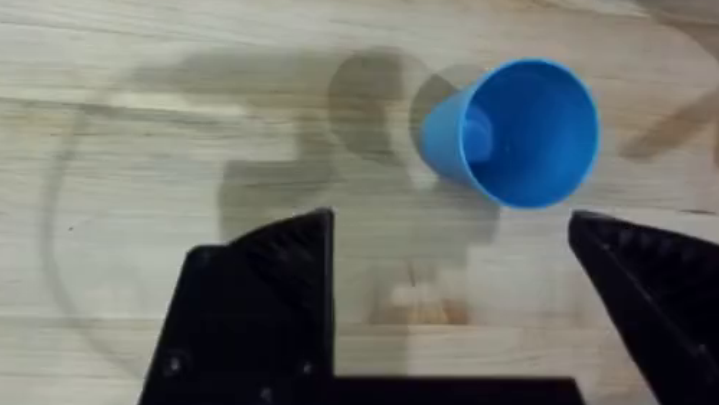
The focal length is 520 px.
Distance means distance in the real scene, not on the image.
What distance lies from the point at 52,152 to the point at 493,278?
1.011 ft

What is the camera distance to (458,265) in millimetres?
378

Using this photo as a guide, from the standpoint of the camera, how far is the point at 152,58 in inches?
12.88

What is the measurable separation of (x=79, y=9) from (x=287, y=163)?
16.0 centimetres

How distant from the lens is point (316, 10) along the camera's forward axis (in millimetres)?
343

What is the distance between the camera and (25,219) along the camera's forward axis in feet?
1.054

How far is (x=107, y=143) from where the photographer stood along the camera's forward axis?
326 millimetres

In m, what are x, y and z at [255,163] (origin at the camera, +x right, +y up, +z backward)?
(-0.069, 0.026, -0.345)

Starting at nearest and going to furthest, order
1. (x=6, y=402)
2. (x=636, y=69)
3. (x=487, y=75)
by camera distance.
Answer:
(x=487, y=75), (x=6, y=402), (x=636, y=69)

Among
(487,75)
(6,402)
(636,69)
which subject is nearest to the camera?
(487,75)

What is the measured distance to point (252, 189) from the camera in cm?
34.6

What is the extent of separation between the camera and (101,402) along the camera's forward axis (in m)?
0.340

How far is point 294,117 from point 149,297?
153 mm

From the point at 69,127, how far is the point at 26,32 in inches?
2.47

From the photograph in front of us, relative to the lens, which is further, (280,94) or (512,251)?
(512,251)

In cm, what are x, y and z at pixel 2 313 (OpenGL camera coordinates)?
(-22.7, -7.0, -32.4)

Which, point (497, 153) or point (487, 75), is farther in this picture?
point (497, 153)

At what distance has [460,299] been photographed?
0.380 metres

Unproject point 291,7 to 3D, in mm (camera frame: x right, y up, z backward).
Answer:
(-45, 128, -340)

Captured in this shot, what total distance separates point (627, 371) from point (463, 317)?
140 millimetres

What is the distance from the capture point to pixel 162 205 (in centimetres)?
33.6

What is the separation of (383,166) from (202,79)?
0.436ft
